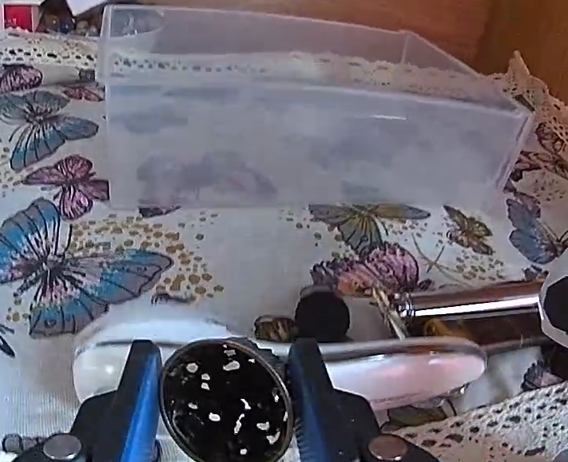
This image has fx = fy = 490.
Input: The point at (188,225) is how far from the point at (216,117) in cm? Digits only.
Output: 5.5
Input: Compare the depth of the cloth at pixel (35,226) and the point at (230,415); which is closer to the camera?
Output: point at (230,415)
Input: Point to the chrome tube, then give the depth in cm.
Output: (474,302), 21.8 centimeters
